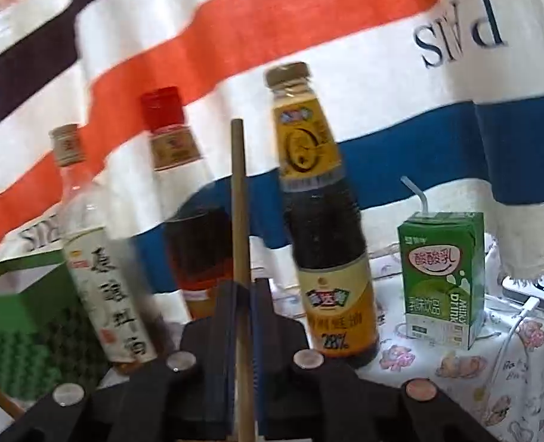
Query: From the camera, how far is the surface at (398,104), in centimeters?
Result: 27.0 cm.
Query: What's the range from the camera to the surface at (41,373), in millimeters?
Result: 279 mm.
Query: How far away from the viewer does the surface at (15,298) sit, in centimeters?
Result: 25.3 cm.
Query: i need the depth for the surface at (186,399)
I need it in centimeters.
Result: 7.1 cm.
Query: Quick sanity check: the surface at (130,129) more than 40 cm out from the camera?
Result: No.
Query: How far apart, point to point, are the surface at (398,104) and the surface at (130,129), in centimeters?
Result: 22.5 cm.
